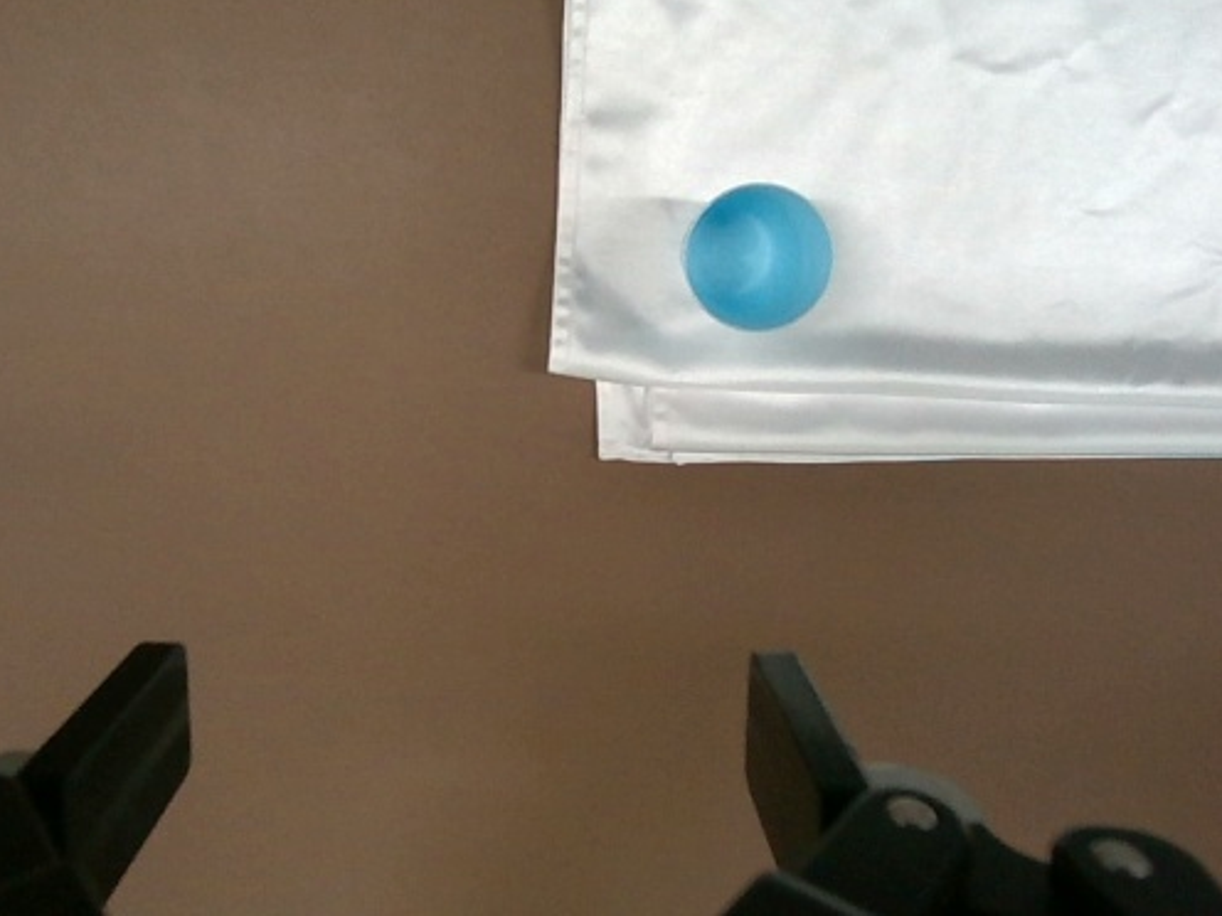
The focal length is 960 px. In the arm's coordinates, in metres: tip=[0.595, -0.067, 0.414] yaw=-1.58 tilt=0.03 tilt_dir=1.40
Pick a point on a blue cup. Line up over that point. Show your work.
Blue cup: at (760, 252)
Going straight down, the gripper lands at: (534, 380)
Error right in the image ~ 0.113 m
Error up in the image ~ 0.075 m
Image right, in the arm's axes = (cos(yaw), sin(yaw)) = (cos(-1.58), sin(-1.58)) = (-0.009, -1.000)
Image up, in the arm's axes = (-sin(yaw), cos(yaw)) = (1.000, -0.009)
Move = error right * image right + error up * image up = 0.113 * (-0.009, -1.000) + 0.075 * (1.000, -0.009) = (0.074, -0.114) m
Goal = tip + move = (0.595, -0.067) + (0.074, -0.114) = (0.669, -0.181) m
Length of the move = sqrt(0.074**2 + (-0.114)**2) = 0.136 m
Lined up before the move (within 0.02 m)? 0.136 >= 0.02, so no
